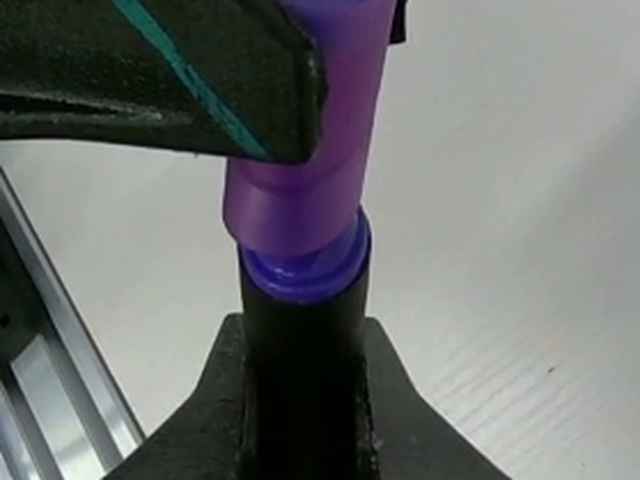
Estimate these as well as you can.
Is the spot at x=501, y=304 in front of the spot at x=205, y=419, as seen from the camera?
No.
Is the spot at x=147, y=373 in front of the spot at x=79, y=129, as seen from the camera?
No.
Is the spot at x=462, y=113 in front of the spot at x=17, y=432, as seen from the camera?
Yes.
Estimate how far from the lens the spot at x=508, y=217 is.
Around 30.0cm.
